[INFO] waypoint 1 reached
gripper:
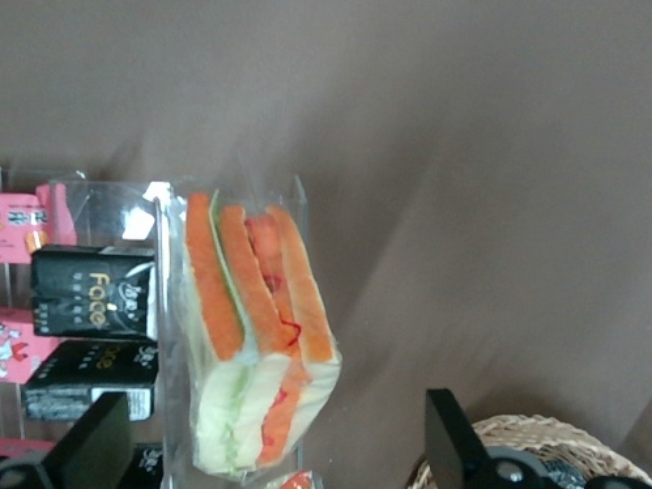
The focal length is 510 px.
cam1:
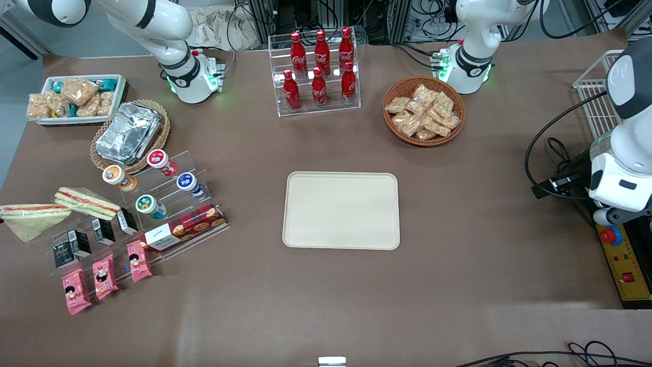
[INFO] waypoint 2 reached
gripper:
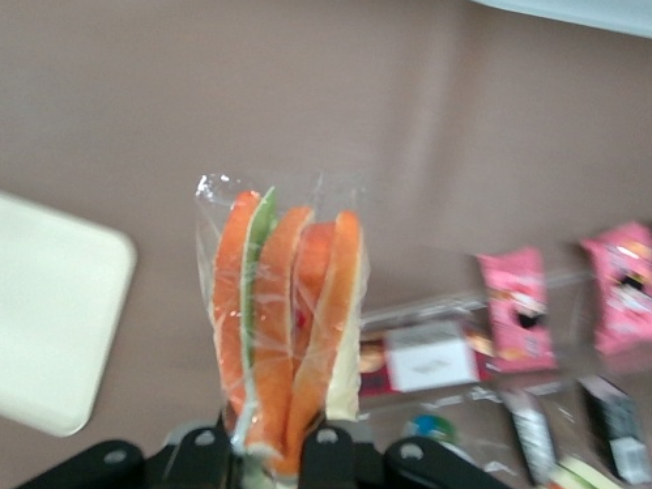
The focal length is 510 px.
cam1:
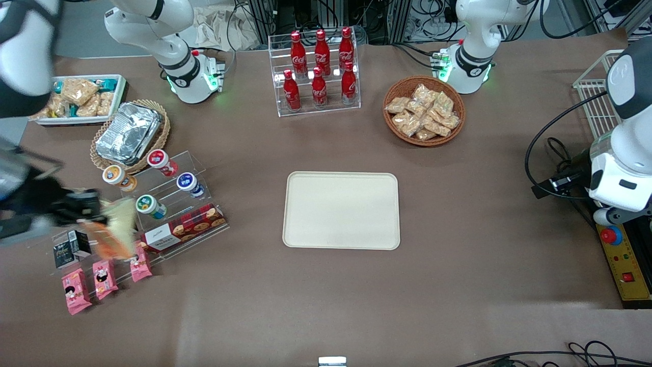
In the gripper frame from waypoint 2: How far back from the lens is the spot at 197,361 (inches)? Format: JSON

{"answer_in": 24.5}

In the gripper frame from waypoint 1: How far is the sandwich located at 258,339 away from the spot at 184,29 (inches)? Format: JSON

{"answer_in": 11.8}

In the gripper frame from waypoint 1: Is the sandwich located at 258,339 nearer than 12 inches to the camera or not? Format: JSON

{"answer": true}

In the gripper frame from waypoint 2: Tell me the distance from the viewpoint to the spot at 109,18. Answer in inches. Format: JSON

{"answer_in": 24.3}

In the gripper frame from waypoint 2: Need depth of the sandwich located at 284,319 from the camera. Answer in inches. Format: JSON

{"answer_in": 5.2}

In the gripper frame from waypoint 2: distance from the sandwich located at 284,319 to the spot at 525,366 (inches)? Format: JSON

{"answer_in": 18.0}

